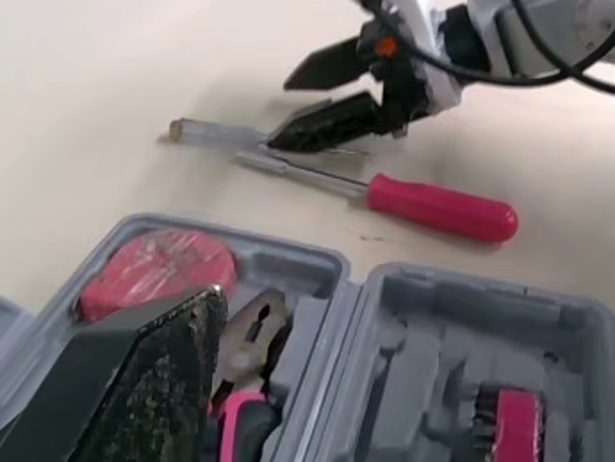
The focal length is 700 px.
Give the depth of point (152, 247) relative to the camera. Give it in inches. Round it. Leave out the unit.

13

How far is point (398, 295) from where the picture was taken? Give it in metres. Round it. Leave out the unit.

0.32

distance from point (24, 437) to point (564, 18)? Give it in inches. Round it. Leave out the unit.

14

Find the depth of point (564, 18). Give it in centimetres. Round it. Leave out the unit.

35

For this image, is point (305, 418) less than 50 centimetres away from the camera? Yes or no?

yes

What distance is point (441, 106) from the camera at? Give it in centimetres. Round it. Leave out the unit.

41

